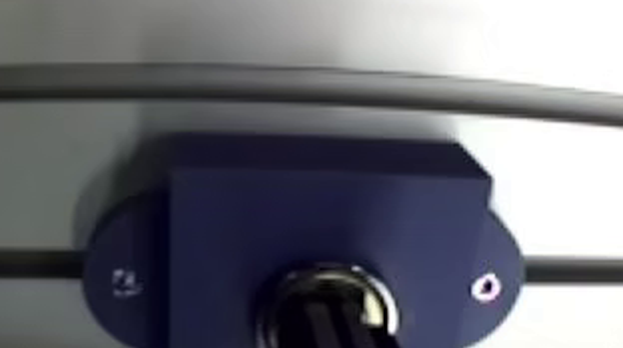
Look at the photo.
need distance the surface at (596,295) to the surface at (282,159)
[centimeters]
The distance is about 11.5 centimetres.
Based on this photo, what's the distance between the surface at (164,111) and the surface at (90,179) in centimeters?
The distance is about 2.6 centimetres.
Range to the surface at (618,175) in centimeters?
That's 21.1 centimetres.
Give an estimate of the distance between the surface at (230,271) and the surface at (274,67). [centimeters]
Estimated: 5.0 centimetres.
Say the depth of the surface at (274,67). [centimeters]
18.4 centimetres or so.
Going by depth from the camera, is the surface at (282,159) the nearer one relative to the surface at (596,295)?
Yes
